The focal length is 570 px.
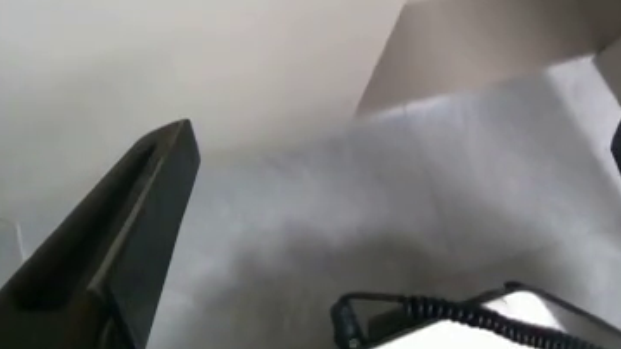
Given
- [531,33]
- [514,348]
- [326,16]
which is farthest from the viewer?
[531,33]

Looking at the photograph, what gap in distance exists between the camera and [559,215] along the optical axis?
818 mm

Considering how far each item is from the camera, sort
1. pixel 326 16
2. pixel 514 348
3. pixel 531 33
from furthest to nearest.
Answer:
1. pixel 531 33
2. pixel 514 348
3. pixel 326 16

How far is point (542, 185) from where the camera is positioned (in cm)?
82.6

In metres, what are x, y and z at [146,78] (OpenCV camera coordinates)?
(-0.102, -0.061, 0.366)

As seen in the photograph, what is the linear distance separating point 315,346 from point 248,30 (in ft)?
1.719

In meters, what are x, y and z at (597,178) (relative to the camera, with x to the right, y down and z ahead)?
(0.442, 0.007, 0.834)

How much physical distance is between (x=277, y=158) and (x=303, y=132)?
0.529 feet

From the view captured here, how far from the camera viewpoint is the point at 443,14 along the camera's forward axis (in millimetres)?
726

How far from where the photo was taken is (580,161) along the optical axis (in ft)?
2.746

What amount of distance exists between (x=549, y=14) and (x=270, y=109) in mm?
455

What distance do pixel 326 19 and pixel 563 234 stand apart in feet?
1.990

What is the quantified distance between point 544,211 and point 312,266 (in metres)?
0.354

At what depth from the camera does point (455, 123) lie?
2.732 ft

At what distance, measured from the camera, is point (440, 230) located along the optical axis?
802 mm

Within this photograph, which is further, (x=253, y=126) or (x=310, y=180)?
(x=310, y=180)

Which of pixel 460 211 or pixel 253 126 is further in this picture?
pixel 460 211

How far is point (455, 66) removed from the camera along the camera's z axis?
2.357ft

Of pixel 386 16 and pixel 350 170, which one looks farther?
pixel 350 170

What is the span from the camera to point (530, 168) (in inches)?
32.64

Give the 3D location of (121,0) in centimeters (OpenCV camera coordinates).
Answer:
(-8.7, -8.1, 27.0)

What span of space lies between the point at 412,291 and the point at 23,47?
61.2 centimetres

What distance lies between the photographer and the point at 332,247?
30.86 inches
